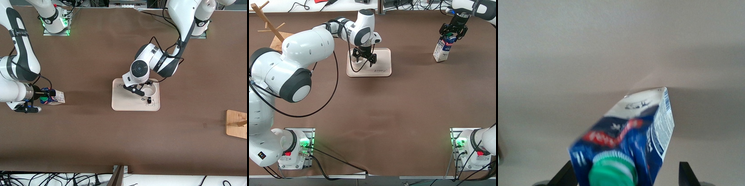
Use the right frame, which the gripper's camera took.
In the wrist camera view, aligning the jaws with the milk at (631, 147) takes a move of 0.2 cm to the right and 2.7 cm up.
